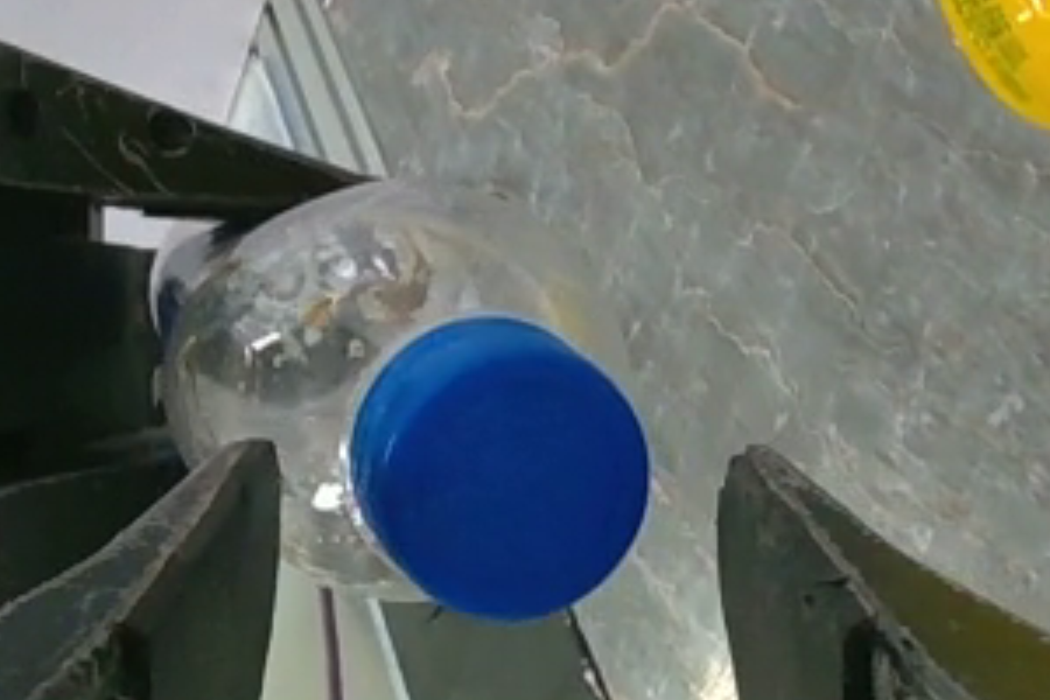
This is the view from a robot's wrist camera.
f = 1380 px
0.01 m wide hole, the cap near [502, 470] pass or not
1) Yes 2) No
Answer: 2) No
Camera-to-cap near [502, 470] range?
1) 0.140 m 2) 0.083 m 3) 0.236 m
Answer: 1) 0.140 m
